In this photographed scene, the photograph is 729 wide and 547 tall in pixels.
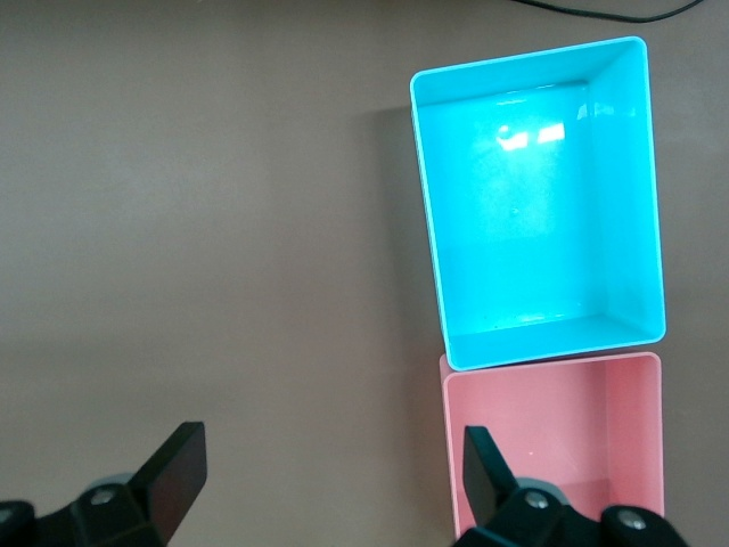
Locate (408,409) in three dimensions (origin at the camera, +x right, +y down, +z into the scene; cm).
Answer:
(5.5, 18.2, 59.6)

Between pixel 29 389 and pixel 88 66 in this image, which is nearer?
pixel 88 66

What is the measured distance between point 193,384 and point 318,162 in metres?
0.343

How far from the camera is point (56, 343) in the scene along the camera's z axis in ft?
1.949

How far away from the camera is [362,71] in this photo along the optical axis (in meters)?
0.547

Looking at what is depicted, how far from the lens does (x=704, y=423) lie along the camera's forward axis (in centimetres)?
58.9

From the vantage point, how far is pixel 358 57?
545 millimetres

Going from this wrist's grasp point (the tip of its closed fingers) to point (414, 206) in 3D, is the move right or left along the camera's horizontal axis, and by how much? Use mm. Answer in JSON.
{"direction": "right", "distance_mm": 70}

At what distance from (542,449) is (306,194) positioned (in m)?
0.467

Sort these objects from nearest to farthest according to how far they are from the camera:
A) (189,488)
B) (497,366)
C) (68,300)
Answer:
(189,488)
(497,366)
(68,300)

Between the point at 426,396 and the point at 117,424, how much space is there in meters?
0.428

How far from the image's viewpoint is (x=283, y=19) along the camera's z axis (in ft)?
1.777

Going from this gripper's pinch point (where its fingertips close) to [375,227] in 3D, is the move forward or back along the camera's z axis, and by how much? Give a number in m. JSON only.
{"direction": "forward", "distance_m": 0.405}

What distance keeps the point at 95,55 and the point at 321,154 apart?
0.311 meters

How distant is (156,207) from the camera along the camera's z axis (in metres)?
0.571

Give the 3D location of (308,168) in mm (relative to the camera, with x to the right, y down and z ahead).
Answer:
(-75, -137, 562)

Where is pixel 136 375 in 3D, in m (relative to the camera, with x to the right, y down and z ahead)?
(-0.316, 0.137, 0.598)

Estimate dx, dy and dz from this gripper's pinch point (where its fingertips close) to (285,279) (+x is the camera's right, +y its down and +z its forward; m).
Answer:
(-0.097, -0.054, 0.415)

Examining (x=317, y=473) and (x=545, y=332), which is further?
(x=317, y=473)

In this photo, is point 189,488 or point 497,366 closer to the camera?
point 189,488

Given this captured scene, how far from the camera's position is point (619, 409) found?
568mm

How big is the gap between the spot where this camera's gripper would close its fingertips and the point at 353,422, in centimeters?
45.8

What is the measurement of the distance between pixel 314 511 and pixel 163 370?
28.7 centimetres

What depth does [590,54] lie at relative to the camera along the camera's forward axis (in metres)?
0.465

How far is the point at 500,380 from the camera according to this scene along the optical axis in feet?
1.929

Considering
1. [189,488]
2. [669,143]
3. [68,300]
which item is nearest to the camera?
[189,488]

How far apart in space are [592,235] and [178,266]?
542 mm
